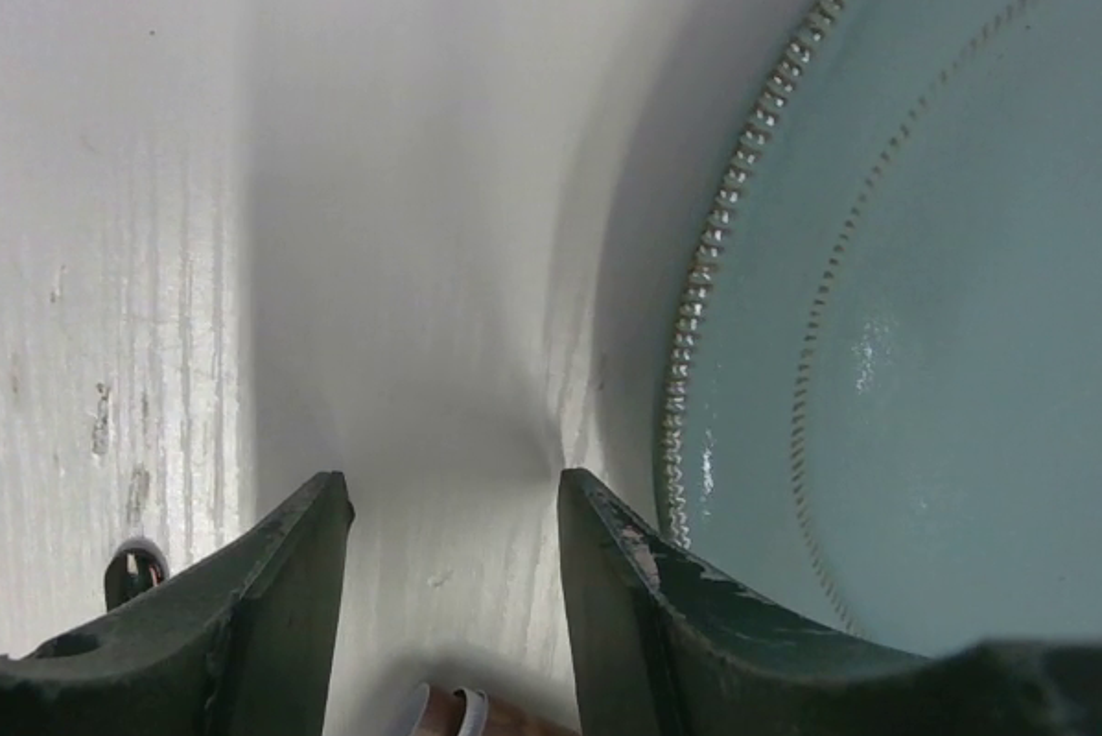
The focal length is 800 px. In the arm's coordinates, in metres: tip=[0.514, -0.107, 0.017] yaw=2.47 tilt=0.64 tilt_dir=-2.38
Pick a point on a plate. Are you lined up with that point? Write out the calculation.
Plate: at (944, 452)
Where the gripper would land if lowered vertically: (448, 475)
Offset right in the image ≈ 0.098 m
Offset up in the image ≈ 0.002 m
Image right, in the arm's axes = (cos(yaw), sin(yaw)) = (cos(2.47), sin(2.47)) = (-0.783, 0.622)
Image up, in the arm's axes = (-sin(yaw), cos(yaw)) = (-0.622, -0.783)
Move = offset right · image right + offset up · image up = 0.098 · (-0.783, 0.622) + 0.002 · (-0.622, -0.783) = (-0.078, 0.059) m
Target = tip + move = (0.514, -0.107) + (-0.078, 0.059) = (0.436, -0.048) m
Distance to move = √((-0.078)² + 0.059²) = 0.098 m
Lined up (within 0.02 m)? 0.098 ≥ 0.02, so no
